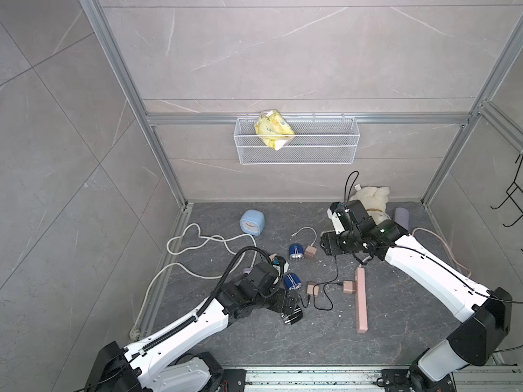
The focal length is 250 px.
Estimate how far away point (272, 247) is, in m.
1.070
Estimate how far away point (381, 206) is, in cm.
108.7
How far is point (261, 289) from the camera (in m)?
0.613
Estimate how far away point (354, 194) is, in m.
1.175
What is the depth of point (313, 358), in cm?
80.1
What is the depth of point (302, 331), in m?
0.851
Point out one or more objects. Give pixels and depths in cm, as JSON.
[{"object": "pink USB charger front", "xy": [310, 251], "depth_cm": 102.5}, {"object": "thin white USB cable", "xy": [294, 234], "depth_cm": 109.2}, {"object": "pink charger on pink strip", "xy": [349, 287], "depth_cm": 92.7}, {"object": "blue shaver held", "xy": [296, 251], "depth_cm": 101.3}, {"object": "black silver shaver", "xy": [297, 314], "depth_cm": 85.8}, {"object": "pink power cord", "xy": [417, 228], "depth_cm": 109.6}]
